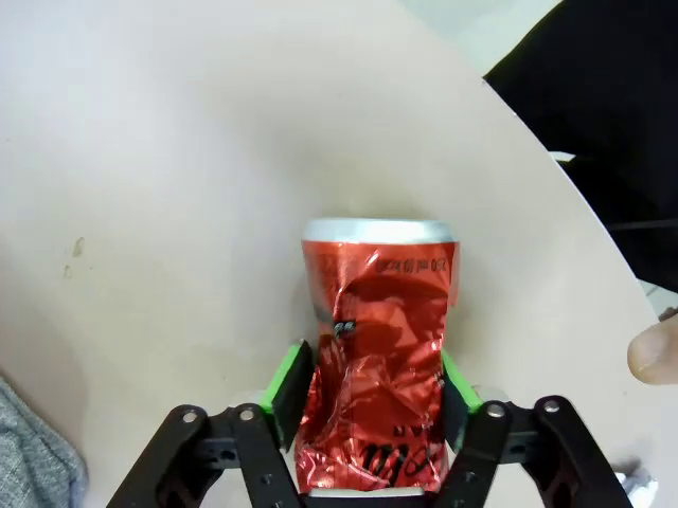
1. Check if pixel x=282, y=194 is closer to camera than pixel x=621, y=347. Return a boolean.
true
2. Measured from the camera, is pixel x=489, y=467 farther than pixel x=193, y=312? Return a boolean.
false
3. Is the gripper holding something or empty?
Holding something
4. What's the depth to pixel x=234, y=294? I need it in cm. No need to be exact.
about 15 centimeters
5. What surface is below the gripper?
Below the gripper is a smooth, off-white surface with a few small stains.
6. Measured from the camera, is pixel x=117, y=174 farther than the crushed red can at pixel x=376, y=350? Return a boolean.
true
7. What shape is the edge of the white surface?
The edge of the white surface is curved.
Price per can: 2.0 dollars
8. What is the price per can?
2.0 dollars
